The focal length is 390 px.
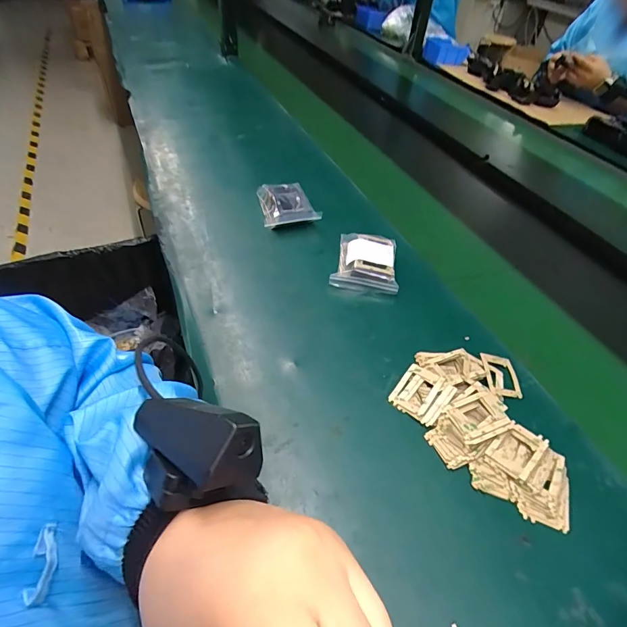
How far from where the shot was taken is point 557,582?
30.8 centimetres

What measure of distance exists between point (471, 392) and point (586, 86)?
44.71 inches

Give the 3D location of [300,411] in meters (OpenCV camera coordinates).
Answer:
(-0.013, 0.100, 0.397)

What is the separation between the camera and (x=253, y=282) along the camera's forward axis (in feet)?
1.741

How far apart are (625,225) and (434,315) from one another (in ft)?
4.398

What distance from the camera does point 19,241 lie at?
1781mm

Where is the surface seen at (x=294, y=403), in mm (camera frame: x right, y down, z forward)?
(-19, 93, 404)

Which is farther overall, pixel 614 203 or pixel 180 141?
pixel 614 203

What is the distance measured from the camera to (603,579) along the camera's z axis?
31.0 cm

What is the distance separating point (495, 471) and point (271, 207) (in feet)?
1.535

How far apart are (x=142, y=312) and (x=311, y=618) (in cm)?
86.1

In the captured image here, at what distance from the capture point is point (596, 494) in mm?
354

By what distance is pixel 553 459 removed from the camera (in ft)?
1.207

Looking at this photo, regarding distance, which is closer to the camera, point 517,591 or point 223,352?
point 517,591

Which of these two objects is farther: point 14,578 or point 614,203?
point 614,203

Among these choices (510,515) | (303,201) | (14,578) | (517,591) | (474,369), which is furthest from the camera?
(303,201)

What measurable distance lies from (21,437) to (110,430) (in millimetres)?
40

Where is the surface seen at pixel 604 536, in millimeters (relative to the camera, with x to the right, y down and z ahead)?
(249, 191, 332)

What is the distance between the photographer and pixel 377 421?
0.394 metres

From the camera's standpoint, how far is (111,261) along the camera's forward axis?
81.1 cm

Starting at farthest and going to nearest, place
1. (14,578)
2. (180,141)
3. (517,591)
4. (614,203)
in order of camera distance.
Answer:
1. (614,203)
2. (180,141)
3. (517,591)
4. (14,578)

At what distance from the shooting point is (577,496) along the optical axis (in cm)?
35.3
